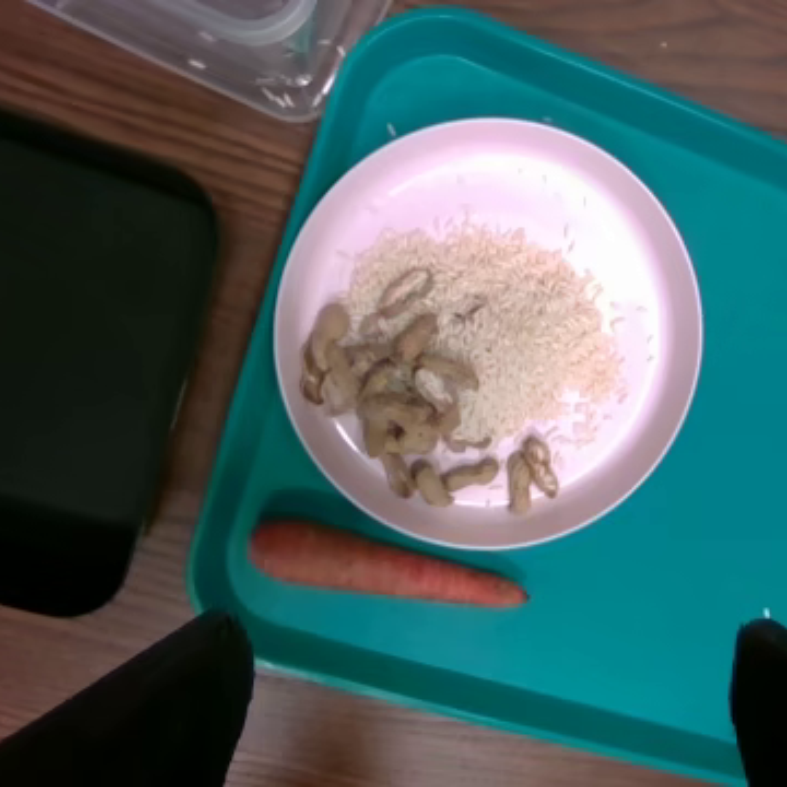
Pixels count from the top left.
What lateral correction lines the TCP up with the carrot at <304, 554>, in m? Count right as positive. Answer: -0.081
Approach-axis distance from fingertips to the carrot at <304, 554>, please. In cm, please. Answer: 17.4
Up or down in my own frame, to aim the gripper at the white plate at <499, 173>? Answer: up
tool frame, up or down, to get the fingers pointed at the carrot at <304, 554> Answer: down
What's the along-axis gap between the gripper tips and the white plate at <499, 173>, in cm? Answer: 25.0
